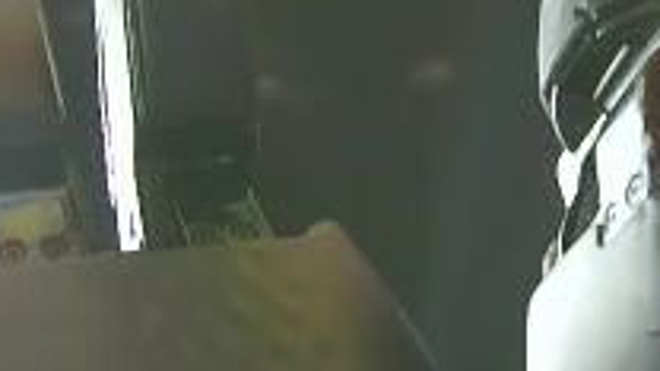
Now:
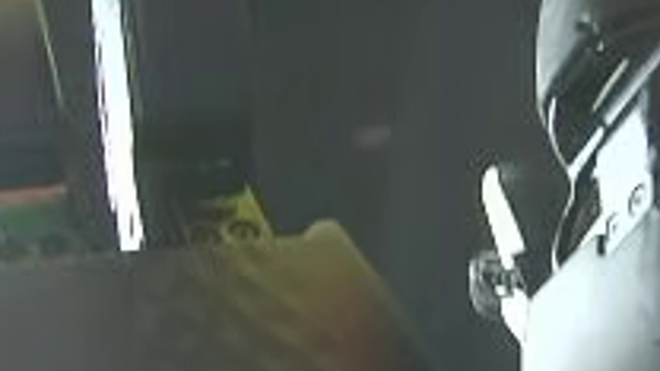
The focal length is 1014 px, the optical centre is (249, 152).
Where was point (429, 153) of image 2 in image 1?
[498, 101]
